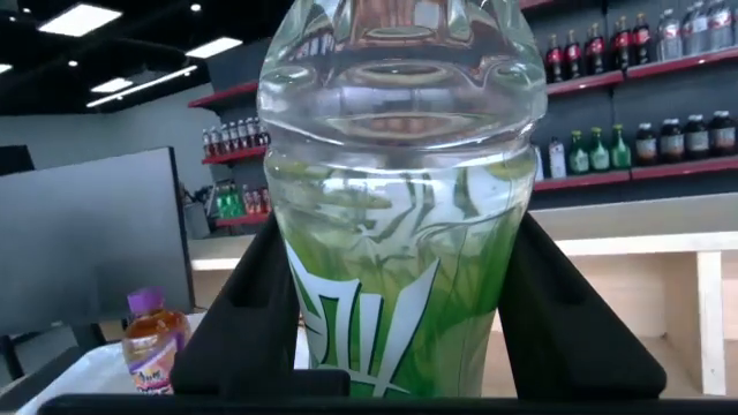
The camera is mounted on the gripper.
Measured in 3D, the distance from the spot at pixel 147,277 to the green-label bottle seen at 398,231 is seventy-three centimetres.
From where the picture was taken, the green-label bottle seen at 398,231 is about eight centimetres away.
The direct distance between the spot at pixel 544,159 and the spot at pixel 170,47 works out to three hundred fifty centimetres.
